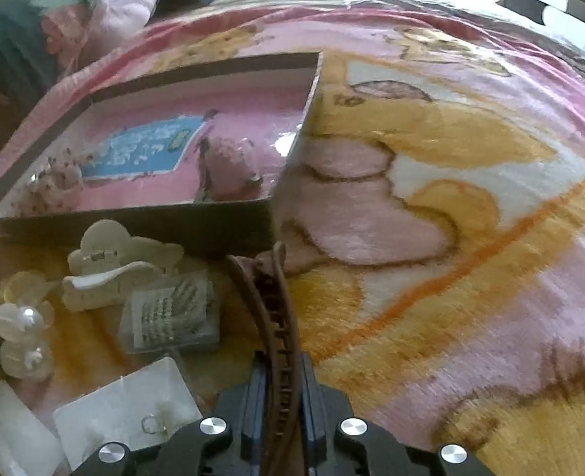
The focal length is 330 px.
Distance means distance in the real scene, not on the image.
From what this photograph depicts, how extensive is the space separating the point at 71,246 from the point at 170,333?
0.415ft

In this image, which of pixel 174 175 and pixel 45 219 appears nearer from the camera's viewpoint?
pixel 45 219

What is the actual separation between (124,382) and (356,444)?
0.09 m

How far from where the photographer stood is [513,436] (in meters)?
0.09

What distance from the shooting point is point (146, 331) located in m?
0.13

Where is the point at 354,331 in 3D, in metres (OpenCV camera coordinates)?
(0.028, 0.040, 0.138)

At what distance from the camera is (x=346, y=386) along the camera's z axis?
121mm

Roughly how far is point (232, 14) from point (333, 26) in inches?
8.92

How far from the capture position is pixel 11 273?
0.617ft

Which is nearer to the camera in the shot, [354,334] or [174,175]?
[354,334]

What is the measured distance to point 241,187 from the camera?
0.19 meters

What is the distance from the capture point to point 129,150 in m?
0.26

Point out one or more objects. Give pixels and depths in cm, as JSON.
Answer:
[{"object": "pearl clip", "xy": [23, 331], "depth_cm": 11.6}, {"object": "long brown hair clip", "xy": [273, 352], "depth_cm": 10.2}, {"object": "shallow dark box", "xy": [135, 224], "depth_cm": 15.5}]

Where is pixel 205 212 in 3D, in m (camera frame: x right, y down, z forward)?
(-0.039, -0.012, 0.145)

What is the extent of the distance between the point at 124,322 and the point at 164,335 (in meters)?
0.04

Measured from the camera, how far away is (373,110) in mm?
269

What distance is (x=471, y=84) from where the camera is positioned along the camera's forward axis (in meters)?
0.31

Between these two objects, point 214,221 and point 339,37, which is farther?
point 339,37
